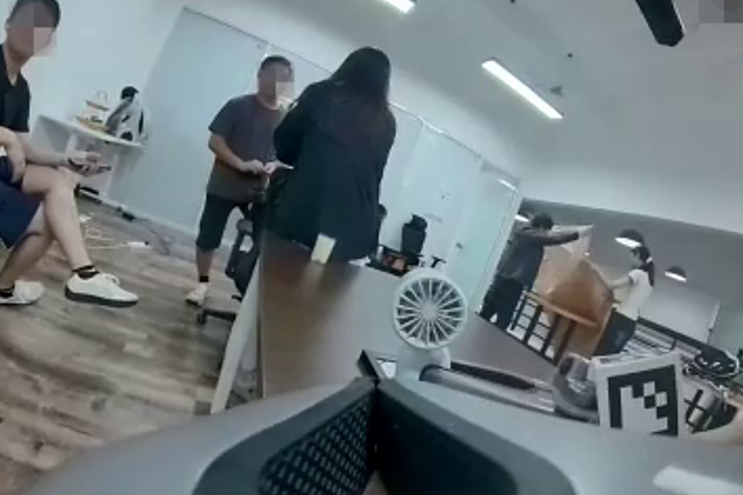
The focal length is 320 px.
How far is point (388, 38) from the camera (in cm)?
379.9
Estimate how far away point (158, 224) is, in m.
3.159
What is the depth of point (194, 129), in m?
3.197
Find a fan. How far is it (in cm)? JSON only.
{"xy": [432, 308], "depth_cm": 23.9}
